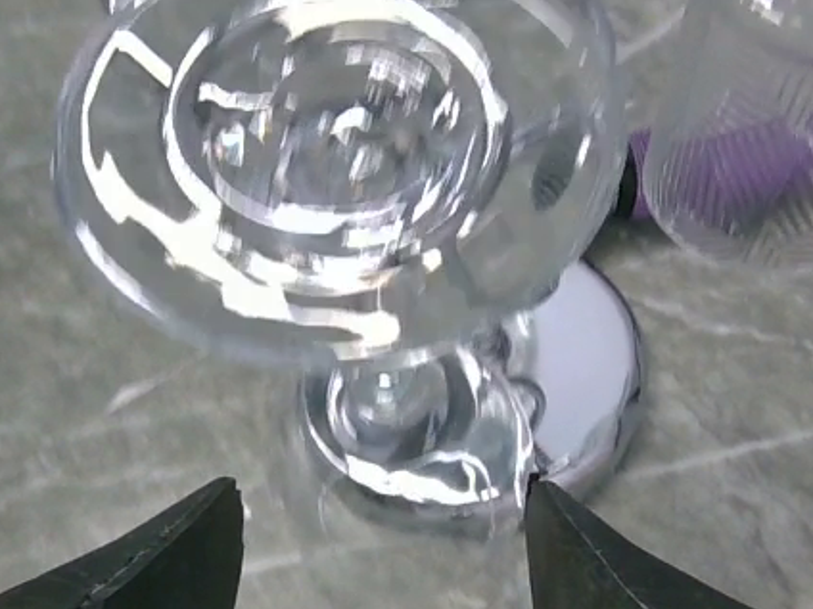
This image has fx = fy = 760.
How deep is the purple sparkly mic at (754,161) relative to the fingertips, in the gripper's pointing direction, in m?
~0.080 metres

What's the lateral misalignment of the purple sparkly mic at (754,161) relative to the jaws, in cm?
Right by 8.8 centimetres

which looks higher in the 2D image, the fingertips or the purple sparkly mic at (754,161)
The purple sparkly mic at (754,161)

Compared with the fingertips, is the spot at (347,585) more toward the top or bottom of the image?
Bottom

